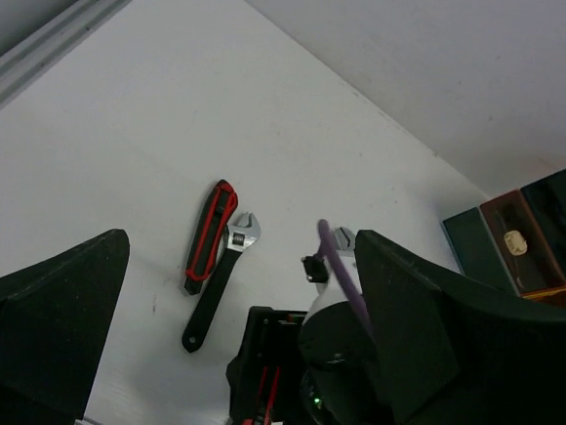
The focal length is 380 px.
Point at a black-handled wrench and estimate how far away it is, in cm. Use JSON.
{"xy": [244, 233], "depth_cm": 49.4}
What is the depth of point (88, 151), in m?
0.451
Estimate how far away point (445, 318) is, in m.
0.079
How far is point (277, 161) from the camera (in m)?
0.587
